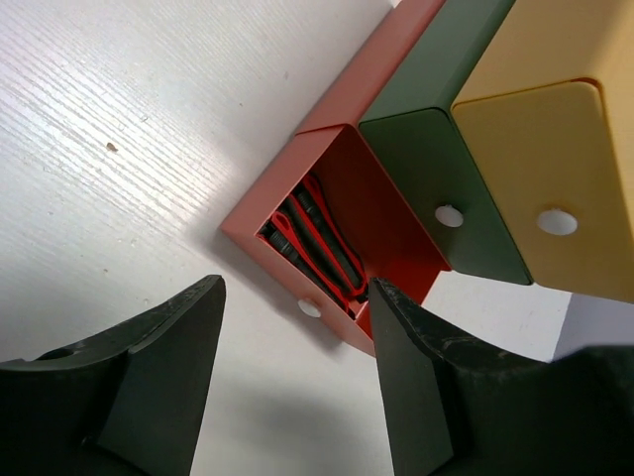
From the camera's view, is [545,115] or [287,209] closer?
[545,115]

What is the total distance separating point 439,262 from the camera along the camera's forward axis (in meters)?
0.38

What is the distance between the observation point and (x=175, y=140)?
0.27 m

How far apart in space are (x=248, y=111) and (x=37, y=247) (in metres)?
0.17

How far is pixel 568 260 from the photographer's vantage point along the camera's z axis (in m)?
0.26

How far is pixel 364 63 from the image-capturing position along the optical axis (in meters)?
0.34

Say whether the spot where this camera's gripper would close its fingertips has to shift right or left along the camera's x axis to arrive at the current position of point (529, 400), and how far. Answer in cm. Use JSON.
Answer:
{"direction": "right", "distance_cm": 3.2}

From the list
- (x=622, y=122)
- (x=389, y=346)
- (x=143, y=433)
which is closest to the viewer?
(x=143, y=433)

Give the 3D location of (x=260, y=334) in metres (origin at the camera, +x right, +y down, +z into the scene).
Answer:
(-0.042, 0.079, 0.331)

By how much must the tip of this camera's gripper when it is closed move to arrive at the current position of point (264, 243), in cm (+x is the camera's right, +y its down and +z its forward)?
(-2.5, -1.6, 11.0)

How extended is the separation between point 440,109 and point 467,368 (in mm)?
190

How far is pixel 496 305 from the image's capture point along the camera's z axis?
596mm

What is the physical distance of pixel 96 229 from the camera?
247mm

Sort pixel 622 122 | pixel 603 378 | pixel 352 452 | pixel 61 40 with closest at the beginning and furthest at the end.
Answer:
pixel 603 378, pixel 622 122, pixel 61 40, pixel 352 452

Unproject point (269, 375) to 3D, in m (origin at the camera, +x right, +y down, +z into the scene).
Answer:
(-0.035, 0.117, 0.342)

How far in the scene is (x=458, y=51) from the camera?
9.59 inches

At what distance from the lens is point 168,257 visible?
277 mm

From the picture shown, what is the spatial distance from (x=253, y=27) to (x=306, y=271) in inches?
7.92

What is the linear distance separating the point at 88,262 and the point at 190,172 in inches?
3.59

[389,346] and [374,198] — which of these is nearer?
[389,346]

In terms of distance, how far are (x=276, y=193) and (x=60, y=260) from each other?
142mm

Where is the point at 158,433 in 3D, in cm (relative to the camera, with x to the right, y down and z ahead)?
(-3.4, 4.3, 8.7)

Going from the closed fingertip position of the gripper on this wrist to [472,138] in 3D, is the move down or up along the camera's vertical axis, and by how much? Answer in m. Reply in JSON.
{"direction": "up", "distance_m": 0.076}

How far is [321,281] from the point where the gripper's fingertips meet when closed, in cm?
20.4

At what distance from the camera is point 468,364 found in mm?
67

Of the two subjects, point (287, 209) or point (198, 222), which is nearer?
point (198, 222)

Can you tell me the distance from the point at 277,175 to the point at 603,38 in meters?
0.20
